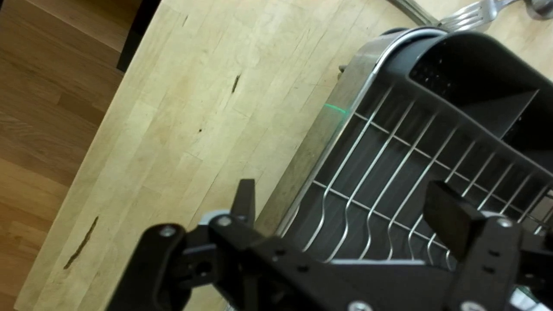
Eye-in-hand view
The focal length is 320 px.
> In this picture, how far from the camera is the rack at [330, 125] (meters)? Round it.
0.27 m
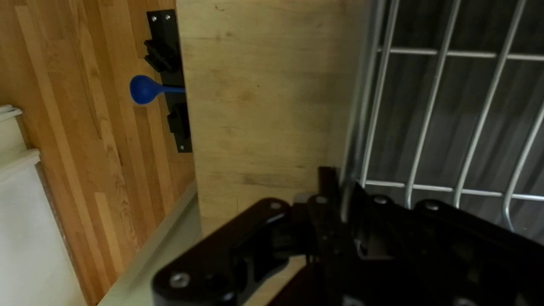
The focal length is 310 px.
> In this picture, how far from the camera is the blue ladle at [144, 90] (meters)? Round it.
0.89 m
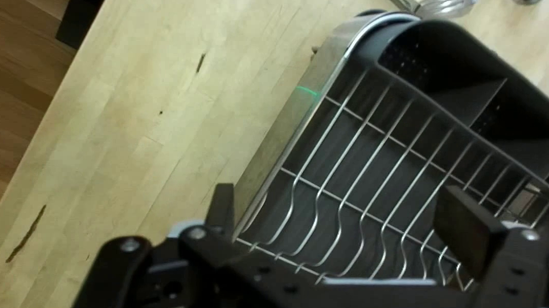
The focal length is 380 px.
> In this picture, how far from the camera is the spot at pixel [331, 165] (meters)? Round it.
0.40 m
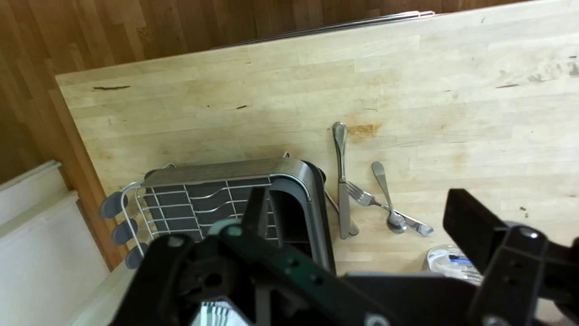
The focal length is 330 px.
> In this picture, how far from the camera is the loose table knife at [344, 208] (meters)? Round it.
0.66 m
